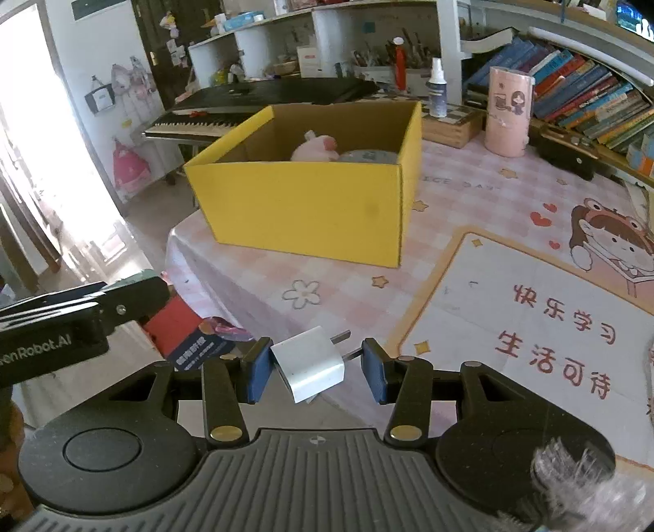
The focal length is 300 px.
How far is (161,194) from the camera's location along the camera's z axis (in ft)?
7.422

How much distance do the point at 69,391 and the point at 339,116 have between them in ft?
5.314

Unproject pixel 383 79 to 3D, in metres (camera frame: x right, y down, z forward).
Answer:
(0.195, -0.558, 0.744)

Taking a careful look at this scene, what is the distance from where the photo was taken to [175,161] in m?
2.328

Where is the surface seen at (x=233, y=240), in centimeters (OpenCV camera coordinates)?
(-10.2, -4.0, 36.8)

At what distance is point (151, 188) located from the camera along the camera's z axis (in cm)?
236.7

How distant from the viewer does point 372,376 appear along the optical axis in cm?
10.8

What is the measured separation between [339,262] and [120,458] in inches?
11.53

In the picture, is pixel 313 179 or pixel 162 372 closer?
pixel 162 372

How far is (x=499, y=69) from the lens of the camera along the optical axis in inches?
13.96

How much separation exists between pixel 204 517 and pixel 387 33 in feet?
3.636

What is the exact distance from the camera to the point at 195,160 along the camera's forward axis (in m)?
0.312

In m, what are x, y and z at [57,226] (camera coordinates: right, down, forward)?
(-2.718, -0.487, 2.327)

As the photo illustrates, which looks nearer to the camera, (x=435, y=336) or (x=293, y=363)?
(x=293, y=363)

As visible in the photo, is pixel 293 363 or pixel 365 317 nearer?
pixel 293 363

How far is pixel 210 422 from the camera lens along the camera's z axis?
0.196ft

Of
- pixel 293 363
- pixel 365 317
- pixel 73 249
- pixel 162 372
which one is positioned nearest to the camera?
pixel 162 372

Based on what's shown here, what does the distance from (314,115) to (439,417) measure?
419 millimetres

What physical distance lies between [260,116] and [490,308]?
39.6cm

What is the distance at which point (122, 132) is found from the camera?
1848 millimetres

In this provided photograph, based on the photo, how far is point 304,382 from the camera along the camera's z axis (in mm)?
117

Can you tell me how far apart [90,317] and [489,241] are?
1.187 ft

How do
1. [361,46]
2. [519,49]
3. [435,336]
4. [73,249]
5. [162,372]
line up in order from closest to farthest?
[162,372]
[435,336]
[519,49]
[361,46]
[73,249]
